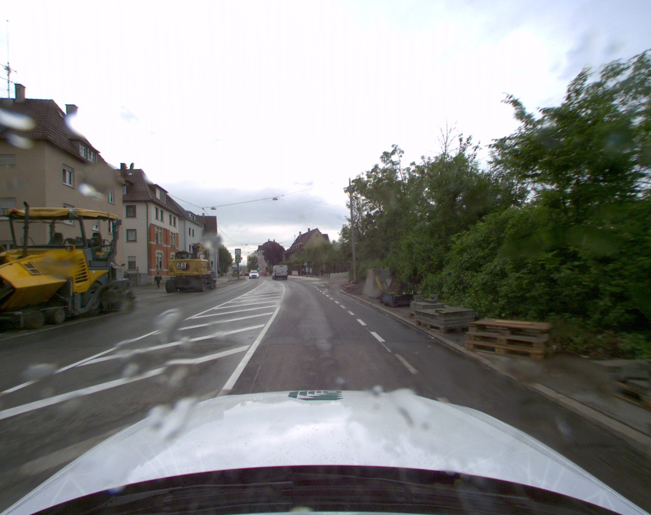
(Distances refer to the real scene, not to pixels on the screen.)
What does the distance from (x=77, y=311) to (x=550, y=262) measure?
1324 centimetres

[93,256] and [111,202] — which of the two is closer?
[93,256]

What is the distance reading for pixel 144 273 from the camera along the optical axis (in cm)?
3711

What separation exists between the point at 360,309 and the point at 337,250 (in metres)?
38.6

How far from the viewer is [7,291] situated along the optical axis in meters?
9.78

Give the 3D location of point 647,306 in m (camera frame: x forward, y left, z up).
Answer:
(4.99, -4.68, -0.72)

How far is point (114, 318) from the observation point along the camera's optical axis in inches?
421

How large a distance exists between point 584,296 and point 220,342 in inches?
272

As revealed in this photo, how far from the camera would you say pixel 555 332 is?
5.63m

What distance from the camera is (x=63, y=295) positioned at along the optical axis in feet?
32.8

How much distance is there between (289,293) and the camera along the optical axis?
20516 millimetres

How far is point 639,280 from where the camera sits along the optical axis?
4743 mm

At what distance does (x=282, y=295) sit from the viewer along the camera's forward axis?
64.4ft

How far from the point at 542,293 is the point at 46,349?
31.8 feet

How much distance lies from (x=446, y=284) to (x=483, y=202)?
469 cm

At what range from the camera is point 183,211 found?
55.3 meters

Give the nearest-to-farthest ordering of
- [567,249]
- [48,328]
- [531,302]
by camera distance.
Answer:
[567,249], [531,302], [48,328]

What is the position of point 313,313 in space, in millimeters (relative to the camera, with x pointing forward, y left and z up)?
(11151, 437, -1912)

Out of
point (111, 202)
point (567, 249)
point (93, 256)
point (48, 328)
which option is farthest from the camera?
point (111, 202)

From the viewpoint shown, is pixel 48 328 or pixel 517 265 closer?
pixel 517 265

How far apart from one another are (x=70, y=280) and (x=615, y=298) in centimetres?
1367

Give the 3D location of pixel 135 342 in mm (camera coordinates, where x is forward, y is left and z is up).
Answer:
(6757, 4095, -1801)
